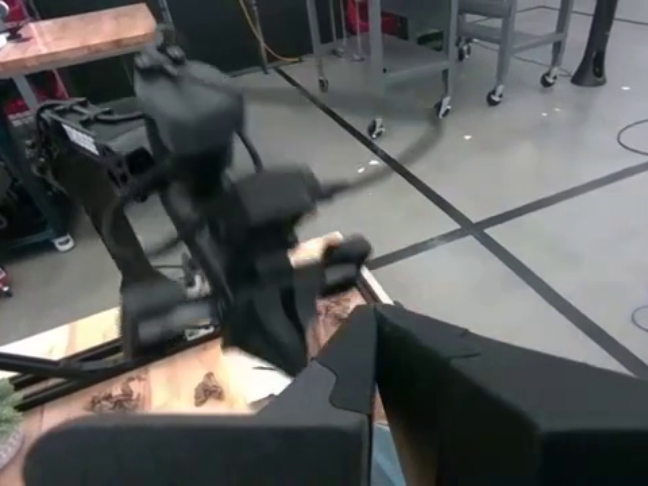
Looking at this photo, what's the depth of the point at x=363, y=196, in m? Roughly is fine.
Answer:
2.58 meters, roughly.
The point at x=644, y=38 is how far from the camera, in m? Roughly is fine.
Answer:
Roughly 4.10 meters.
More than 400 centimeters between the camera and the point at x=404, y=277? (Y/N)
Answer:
N
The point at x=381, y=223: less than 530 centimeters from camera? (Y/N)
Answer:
Y
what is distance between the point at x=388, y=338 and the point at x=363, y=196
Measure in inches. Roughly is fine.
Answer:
roughly 99 inches
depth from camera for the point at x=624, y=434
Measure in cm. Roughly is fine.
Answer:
Roughly 3 centimeters from the viewpoint.
